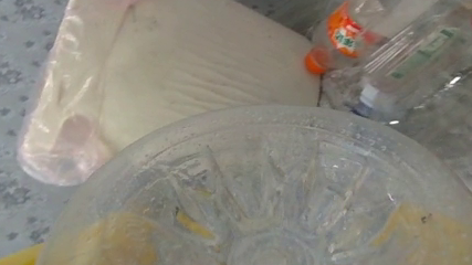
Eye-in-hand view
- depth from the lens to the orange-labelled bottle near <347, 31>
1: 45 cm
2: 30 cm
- 1
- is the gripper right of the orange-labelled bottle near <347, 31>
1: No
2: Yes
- 1
